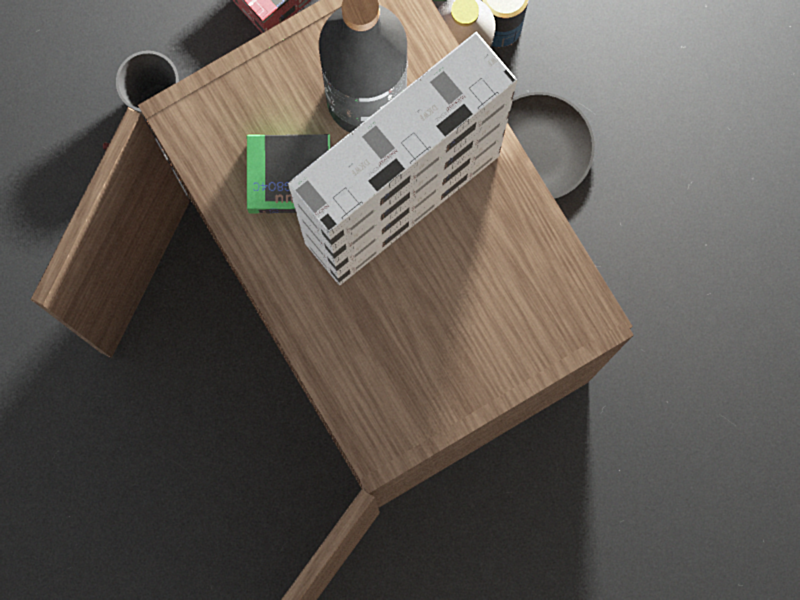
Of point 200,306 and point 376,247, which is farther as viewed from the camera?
point 200,306

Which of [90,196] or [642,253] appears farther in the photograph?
[642,253]

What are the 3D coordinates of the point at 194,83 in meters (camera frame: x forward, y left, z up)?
(1.893, 0.194, 0.204)

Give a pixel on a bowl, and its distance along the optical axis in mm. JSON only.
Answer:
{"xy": [553, 139], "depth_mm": 2338}

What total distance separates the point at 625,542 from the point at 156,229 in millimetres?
636

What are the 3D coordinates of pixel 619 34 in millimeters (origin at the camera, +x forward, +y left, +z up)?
(2359, -258, 312)

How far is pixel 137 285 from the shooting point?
2.256 metres

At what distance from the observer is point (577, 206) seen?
233.1 cm

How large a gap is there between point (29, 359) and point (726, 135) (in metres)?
0.849

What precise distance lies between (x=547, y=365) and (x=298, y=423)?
0.513 meters

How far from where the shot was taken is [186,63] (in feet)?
7.724

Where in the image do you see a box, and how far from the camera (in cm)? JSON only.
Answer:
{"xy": [404, 159], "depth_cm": 158.6}

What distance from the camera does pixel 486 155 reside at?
1.822 meters

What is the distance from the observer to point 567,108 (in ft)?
7.627

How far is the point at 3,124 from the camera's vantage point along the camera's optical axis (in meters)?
2.344

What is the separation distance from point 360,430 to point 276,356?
47.4 cm

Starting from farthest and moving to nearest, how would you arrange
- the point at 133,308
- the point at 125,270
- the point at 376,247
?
the point at 133,308 → the point at 125,270 → the point at 376,247

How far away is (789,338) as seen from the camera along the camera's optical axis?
2309mm

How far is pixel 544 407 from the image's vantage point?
227.0 centimetres
